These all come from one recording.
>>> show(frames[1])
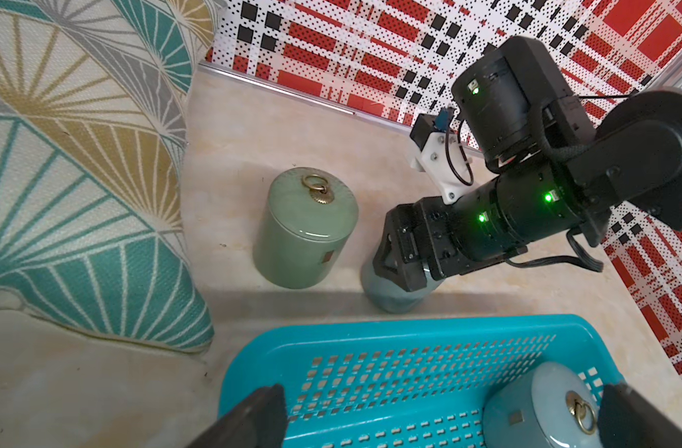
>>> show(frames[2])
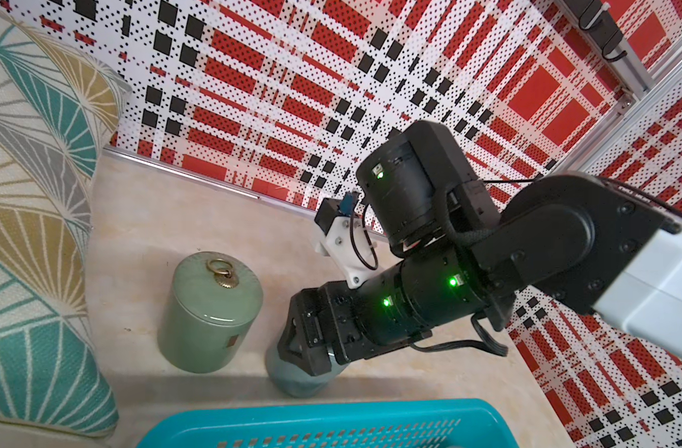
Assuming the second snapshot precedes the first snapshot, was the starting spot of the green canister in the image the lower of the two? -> Yes
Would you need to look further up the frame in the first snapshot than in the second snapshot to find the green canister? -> Yes
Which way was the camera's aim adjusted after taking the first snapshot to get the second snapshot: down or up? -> Up
